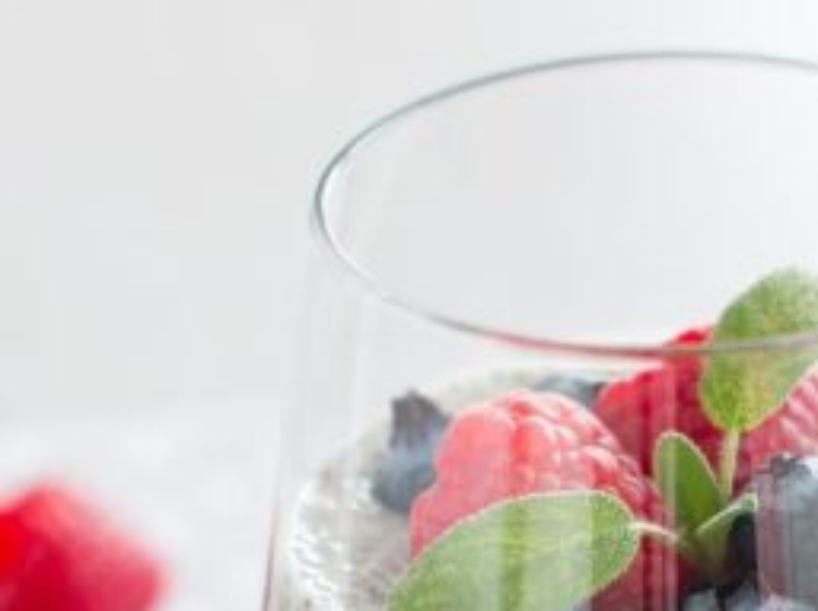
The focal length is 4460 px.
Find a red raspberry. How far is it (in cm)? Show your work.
Location: (549, 466)
Endpoints: (453, 421), (689, 583)
Apparent size = √((689 - 453)² + (583 - 421)²) = 286 px
Actual size ≈ 2.8 cm
Depth = focal length · actual size / apparent size = 4460 · 2.8 / 286 = 43.7 cm
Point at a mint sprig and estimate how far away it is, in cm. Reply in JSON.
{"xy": [599, 526], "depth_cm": 42.7}
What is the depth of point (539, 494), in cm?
42.9
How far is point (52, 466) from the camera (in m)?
0.64
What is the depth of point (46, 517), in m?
0.60
